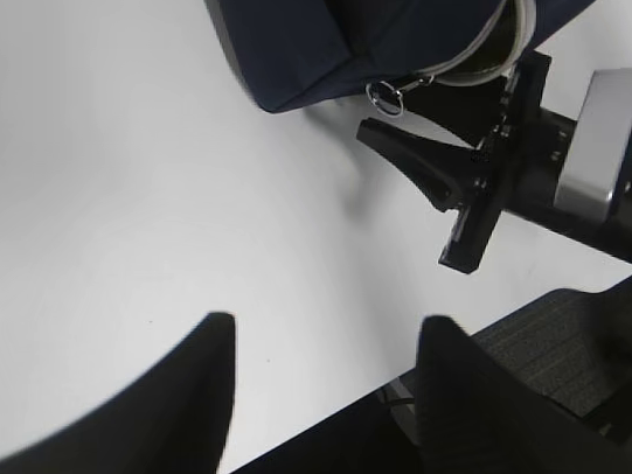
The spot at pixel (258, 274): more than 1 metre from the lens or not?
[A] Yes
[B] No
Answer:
B
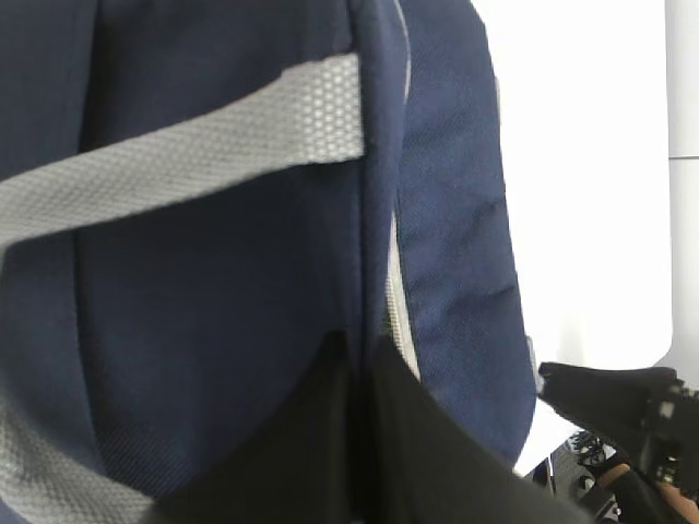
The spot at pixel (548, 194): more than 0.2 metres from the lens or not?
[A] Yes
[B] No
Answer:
A
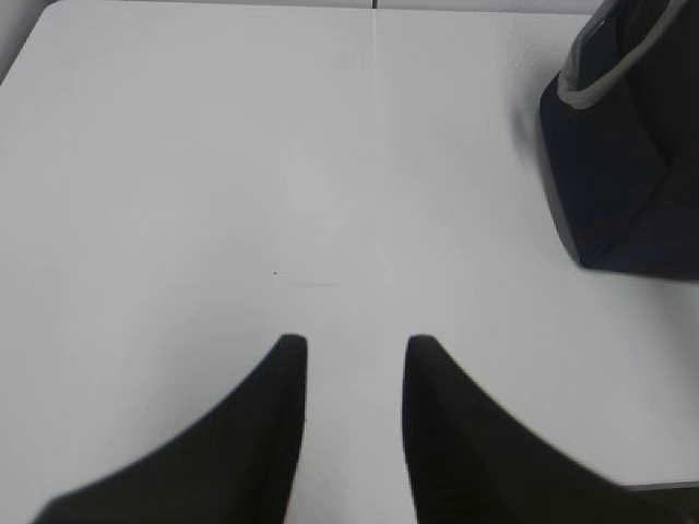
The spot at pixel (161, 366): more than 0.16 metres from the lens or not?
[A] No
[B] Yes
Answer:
B
